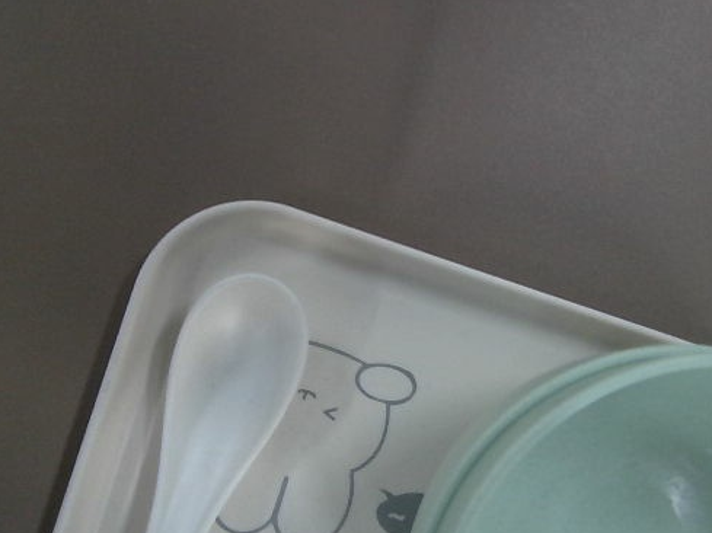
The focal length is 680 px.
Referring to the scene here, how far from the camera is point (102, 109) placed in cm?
20.6

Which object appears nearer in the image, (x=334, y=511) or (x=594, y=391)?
(x=594, y=391)

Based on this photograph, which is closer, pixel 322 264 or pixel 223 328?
pixel 223 328

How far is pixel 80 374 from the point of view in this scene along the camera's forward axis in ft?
0.664

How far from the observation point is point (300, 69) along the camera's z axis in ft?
0.698

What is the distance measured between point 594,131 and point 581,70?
0.020m

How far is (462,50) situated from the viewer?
219mm

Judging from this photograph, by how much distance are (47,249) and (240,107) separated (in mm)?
72

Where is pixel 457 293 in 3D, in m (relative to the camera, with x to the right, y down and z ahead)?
(0.032, 0.009, 0.213)

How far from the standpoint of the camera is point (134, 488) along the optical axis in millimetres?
201

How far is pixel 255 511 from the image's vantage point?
0.205m

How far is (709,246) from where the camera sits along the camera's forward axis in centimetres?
22.7

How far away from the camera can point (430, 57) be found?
218 millimetres

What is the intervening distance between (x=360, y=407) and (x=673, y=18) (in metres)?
0.166

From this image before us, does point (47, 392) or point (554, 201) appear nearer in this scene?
point (47, 392)

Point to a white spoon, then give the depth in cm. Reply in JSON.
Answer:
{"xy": [216, 417], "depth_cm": 19.4}

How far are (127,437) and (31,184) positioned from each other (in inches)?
3.15

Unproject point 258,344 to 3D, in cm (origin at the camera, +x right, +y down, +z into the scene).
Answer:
(-2.7, 2.2, 19.1)
